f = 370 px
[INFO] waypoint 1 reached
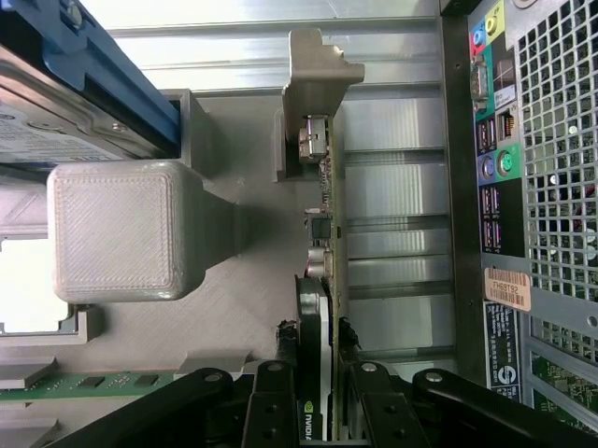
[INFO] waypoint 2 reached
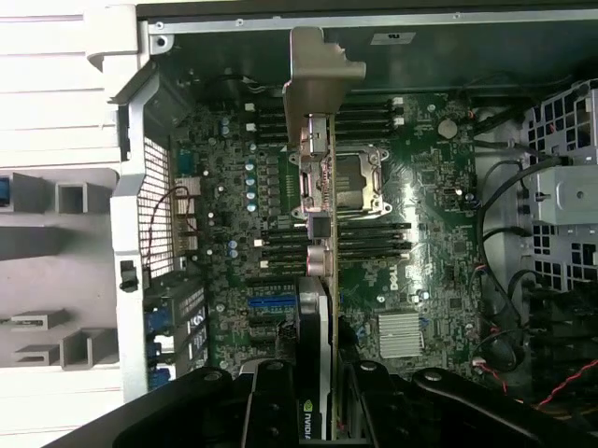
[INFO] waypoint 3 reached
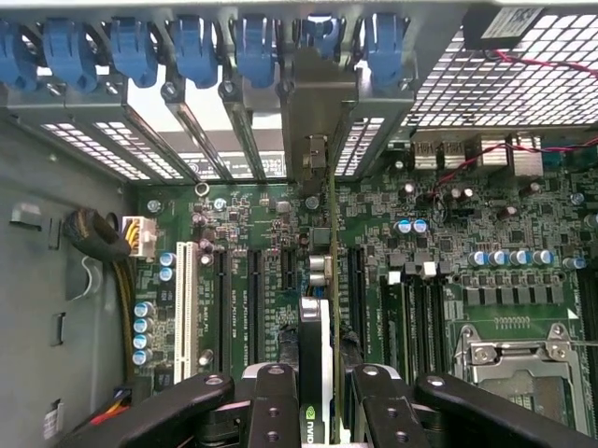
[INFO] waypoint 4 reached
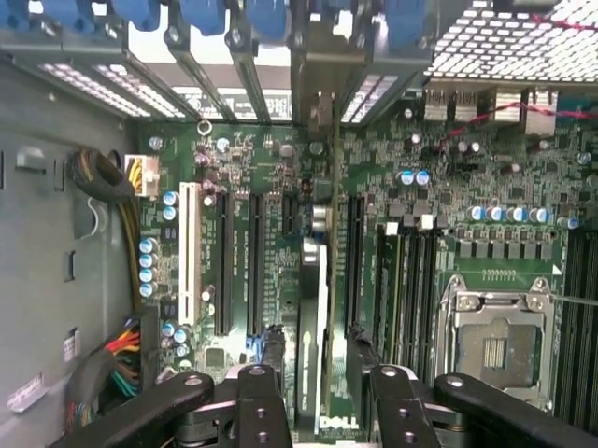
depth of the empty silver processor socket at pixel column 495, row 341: 11 inches
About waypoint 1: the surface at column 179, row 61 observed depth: 9 inches
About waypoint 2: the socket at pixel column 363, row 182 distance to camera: 15 inches
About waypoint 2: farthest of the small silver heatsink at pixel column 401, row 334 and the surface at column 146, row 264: The small silver heatsink at pixel column 401, row 334
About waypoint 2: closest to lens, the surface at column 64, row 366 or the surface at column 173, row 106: The surface at column 173, row 106
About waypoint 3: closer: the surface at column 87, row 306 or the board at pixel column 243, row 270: The surface at column 87, row 306
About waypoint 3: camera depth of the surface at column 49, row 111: 6 inches
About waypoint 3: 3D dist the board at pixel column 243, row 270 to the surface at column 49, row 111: 6 inches
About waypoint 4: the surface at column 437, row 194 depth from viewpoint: 10 inches
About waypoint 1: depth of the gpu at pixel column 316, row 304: 5 inches
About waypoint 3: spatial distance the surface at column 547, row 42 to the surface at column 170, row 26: 6 inches
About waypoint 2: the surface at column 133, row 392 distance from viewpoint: 9 inches
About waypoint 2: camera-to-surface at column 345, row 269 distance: 15 inches
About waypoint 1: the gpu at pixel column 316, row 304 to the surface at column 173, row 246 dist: 3 inches
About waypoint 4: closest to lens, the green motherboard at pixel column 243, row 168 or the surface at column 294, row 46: The surface at column 294, row 46
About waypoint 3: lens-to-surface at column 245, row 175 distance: 10 inches
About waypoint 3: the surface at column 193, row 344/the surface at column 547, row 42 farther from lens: The surface at column 193, row 344
